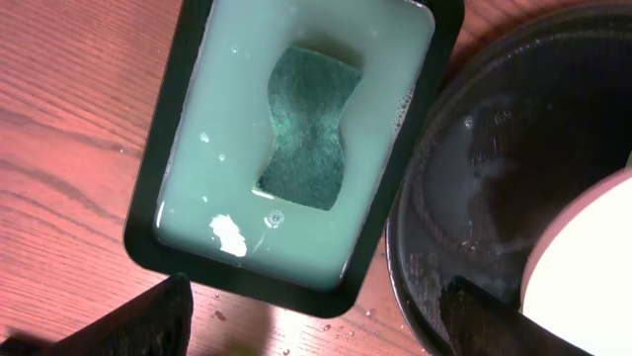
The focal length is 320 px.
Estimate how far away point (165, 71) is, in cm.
25.1
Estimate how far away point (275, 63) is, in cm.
25.7
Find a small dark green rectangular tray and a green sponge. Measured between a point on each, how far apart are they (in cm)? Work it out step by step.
Small dark green rectangular tray: pixel (161, 258), depth ≈ 27.1 cm
Green sponge: pixel (312, 83), depth ≈ 24.0 cm
Offset in the image plane ≈ 19.0 cm
Depth offset = 27.1 − 24.0 = 3.1 cm
Straight-line distance = √(offset in the image plane² + depth offset²) = √(19.0² + 3.1²) = 19.3 cm
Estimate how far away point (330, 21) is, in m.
0.254
